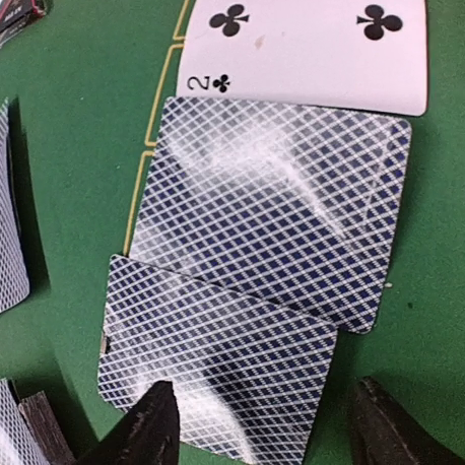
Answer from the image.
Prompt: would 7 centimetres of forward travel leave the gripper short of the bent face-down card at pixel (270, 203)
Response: No.

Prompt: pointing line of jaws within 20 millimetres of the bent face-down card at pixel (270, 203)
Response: No.

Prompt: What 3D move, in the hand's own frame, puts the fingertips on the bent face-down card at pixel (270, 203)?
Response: 0.2 centimetres to the right, 4.8 centimetres up, 3.3 centimetres forward.

